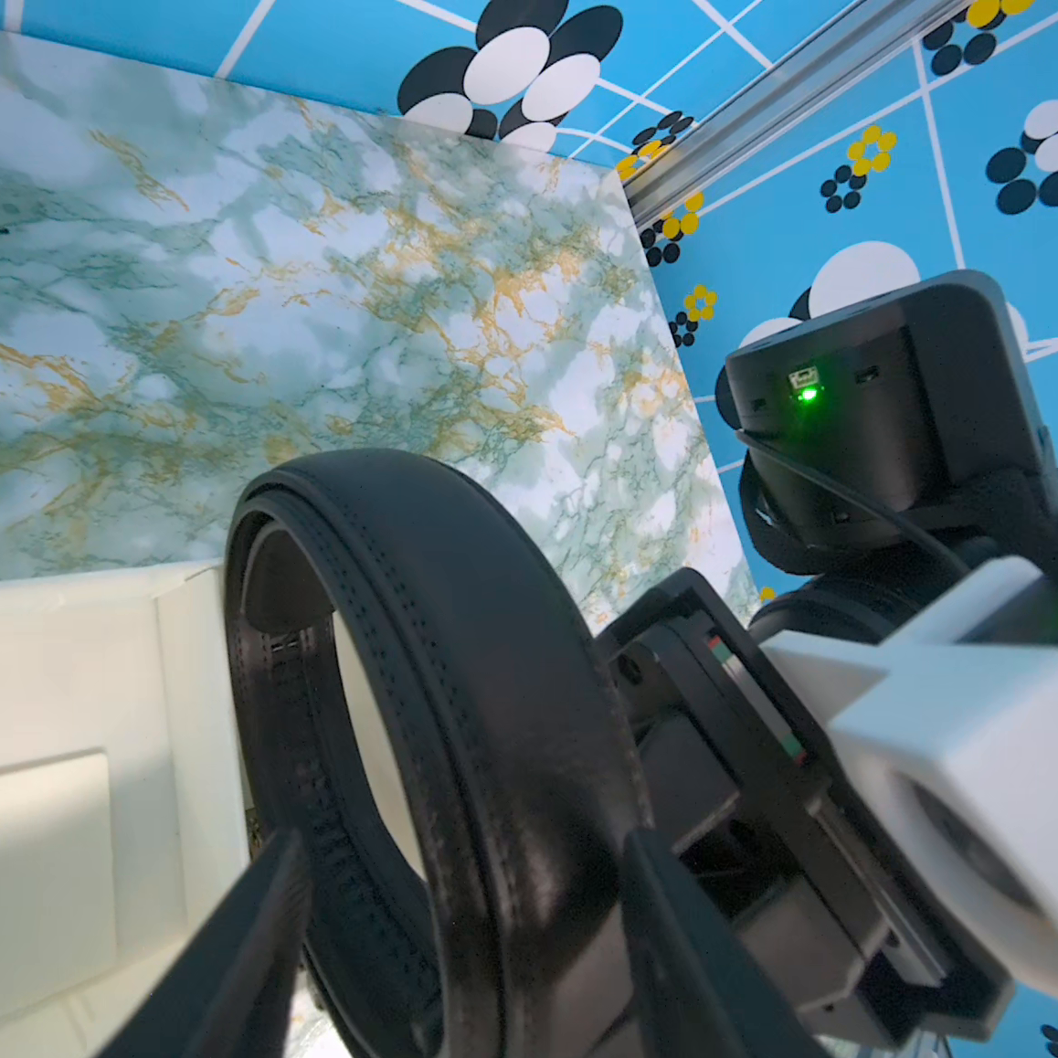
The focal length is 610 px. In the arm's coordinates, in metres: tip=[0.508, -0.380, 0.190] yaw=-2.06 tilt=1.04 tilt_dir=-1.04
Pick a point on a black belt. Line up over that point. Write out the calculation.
Black belt: at (523, 816)
Spot straight below the gripper: (452, 862)
Gap right in the image ≈ 0.003 m
Gap up in the image ≈ 0.006 m
Image right, in the arm's axes = (cos(yaw), sin(yaw)) = (cos(-2.06), sin(-2.06)) = (-0.470, -0.883)
Image up, in the arm's axes = (-sin(yaw), cos(yaw)) = (0.883, -0.470)
Move = gap right · image right + gap up · image up = 0.003 · (-0.470, -0.883) + 0.006 · (0.883, -0.470) = (0.004, -0.005) m
New position = tip + move = (0.508, -0.380) + (0.004, -0.005) = (0.512, -0.385) m
Distance to move = √(0.004² + (-0.005)²) = 0.006 m
Lined up to begin with (within 0.02 m)? 0.006 < 0.02, so yes
